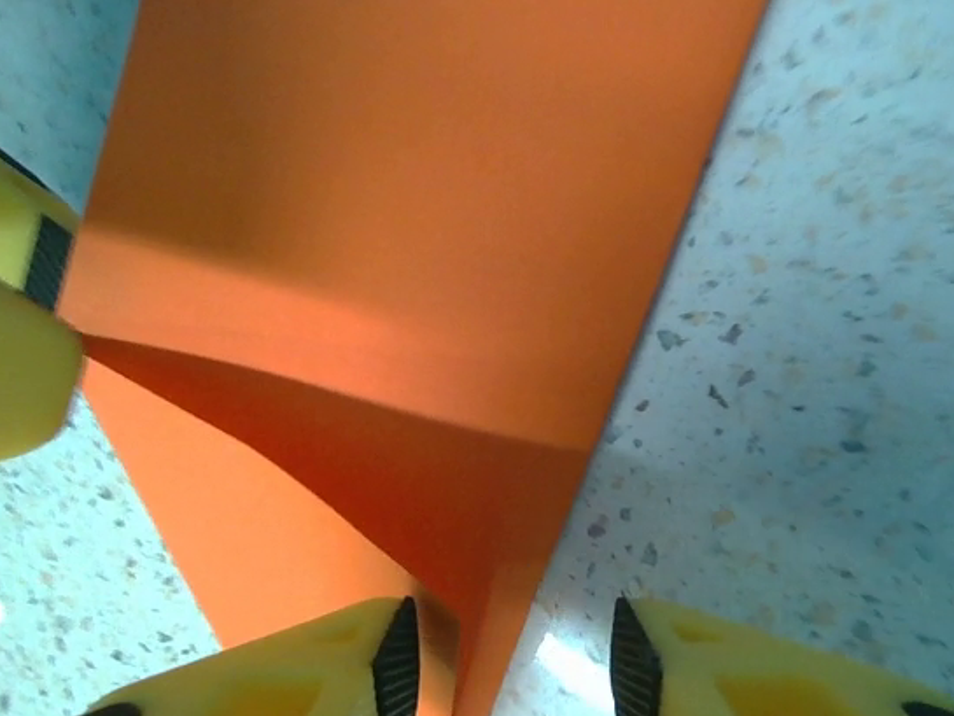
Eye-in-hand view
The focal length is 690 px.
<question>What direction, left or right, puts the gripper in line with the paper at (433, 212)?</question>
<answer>left</answer>
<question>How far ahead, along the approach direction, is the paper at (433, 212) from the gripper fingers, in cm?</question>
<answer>5.6 centimetres</answer>
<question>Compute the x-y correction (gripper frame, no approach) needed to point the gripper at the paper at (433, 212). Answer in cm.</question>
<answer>1.5 centimetres to the left, then 4.4 centimetres up</answer>
